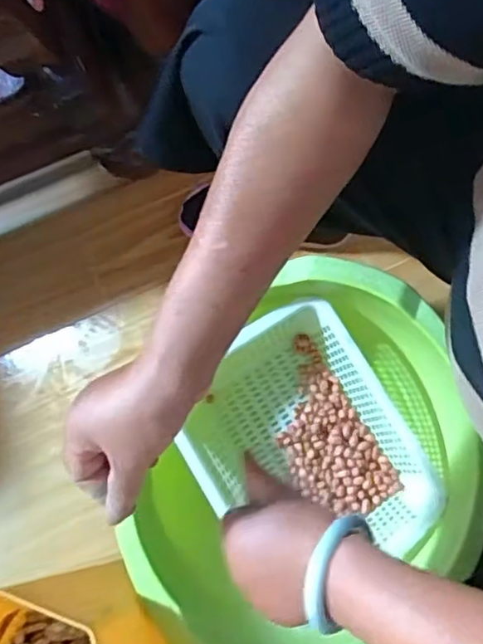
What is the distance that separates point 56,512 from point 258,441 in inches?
10.53

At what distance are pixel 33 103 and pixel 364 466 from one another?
1.836 feet

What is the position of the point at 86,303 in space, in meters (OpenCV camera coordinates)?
(-0.203, -0.039, 0.876)

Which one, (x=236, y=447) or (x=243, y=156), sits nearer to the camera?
(x=243, y=156)

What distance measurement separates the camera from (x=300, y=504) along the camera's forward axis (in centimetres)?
46.5

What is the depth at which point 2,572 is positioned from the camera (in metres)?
0.836

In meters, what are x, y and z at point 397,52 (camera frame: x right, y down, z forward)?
(0.077, -0.134, 0.257)

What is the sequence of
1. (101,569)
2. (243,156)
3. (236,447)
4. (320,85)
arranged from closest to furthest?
(320,85) → (243,156) → (101,569) → (236,447)

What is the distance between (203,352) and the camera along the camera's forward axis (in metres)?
0.379

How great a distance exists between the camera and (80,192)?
3.015 feet

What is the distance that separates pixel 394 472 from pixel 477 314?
425 mm

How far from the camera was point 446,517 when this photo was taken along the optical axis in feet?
2.078

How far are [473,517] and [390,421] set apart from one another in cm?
14.2

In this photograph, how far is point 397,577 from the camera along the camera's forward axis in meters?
0.386

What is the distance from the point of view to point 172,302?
36.8 cm

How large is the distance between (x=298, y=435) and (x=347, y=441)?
6.1cm

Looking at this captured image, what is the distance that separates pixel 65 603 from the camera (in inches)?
22.02

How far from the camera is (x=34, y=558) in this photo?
2.723 feet

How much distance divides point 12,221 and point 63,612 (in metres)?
0.578

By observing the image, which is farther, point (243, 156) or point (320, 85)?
point (243, 156)

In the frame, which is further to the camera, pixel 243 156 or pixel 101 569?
pixel 101 569

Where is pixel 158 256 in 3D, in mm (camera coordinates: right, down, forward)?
(-107, -103, 862)

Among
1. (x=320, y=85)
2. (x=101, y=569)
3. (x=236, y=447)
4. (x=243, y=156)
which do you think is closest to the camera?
(x=320, y=85)
